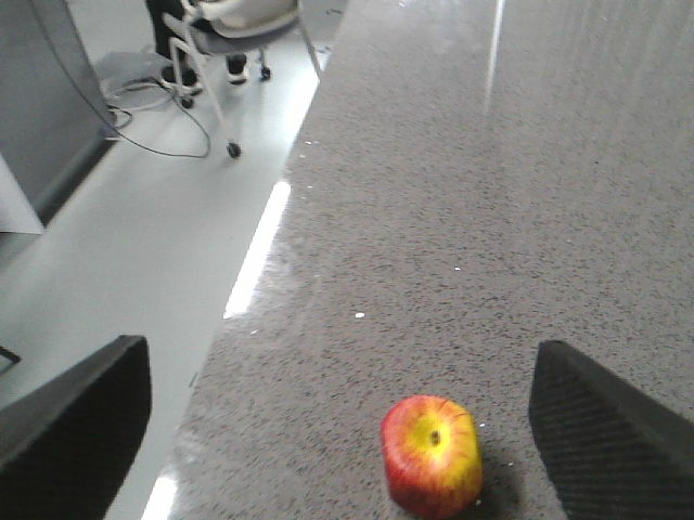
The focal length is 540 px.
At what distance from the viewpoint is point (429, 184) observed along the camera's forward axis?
0.632 m

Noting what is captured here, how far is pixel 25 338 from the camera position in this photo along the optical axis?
5.308 feet

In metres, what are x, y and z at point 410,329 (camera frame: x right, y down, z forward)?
(0.058, 0.078, 0.477)

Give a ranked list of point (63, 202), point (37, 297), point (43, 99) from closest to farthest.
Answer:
point (37, 297) < point (43, 99) < point (63, 202)

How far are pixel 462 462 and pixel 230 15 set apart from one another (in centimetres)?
196.7

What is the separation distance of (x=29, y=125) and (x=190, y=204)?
0.597 m

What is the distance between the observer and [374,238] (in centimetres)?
57.0

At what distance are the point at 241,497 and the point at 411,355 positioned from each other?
0.565 feet

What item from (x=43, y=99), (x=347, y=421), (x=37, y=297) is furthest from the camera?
(x=43, y=99)

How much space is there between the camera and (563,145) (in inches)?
26.34

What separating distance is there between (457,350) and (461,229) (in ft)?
0.518

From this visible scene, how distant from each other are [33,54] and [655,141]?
6.432 feet

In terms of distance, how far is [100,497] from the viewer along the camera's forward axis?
0.097 metres

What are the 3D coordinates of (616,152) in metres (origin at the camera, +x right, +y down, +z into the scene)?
(0.328, -0.110, 0.652)

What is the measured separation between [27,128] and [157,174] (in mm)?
479

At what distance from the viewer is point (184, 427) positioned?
423 millimetres

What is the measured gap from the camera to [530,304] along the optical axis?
0.489m

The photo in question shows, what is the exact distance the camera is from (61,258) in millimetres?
1866

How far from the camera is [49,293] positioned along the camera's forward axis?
174.9 cm

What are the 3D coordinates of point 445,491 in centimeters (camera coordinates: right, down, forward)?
(5.9, 14.8, 32.0)

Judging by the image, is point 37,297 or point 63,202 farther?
point 63,202

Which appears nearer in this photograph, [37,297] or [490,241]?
[490,241]

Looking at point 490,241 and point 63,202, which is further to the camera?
point 63,202
